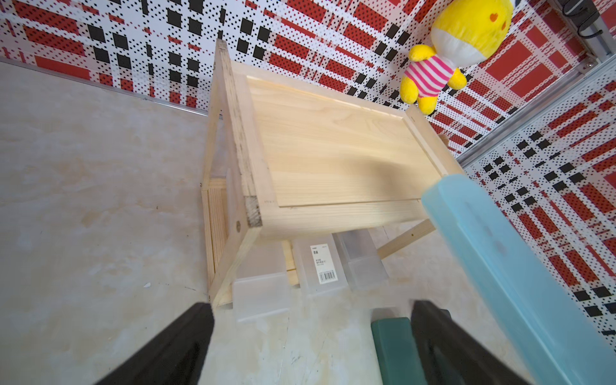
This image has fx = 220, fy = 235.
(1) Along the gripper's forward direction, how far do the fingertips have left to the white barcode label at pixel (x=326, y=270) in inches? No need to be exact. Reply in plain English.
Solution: 7 inches forward.
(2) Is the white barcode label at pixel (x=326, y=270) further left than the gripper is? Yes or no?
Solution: No.
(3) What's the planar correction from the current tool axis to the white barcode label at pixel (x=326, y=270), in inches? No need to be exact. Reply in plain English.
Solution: It's 1 inch right and 7 inches down in the gripper's frame.
